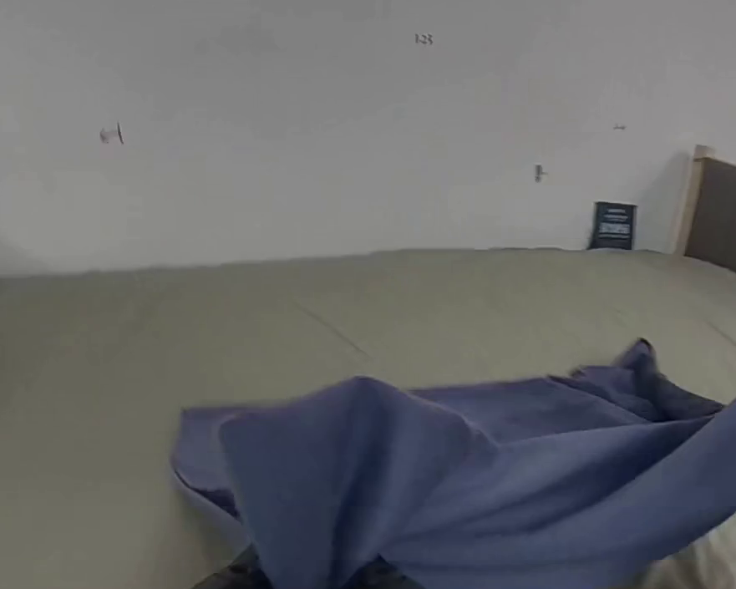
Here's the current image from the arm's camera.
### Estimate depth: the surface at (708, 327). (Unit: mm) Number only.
755

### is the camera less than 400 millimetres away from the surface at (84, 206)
Nope

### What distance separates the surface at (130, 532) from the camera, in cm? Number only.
29

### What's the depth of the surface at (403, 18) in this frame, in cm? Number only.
90

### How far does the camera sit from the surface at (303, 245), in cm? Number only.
102

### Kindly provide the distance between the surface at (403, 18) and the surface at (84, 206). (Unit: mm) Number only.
764

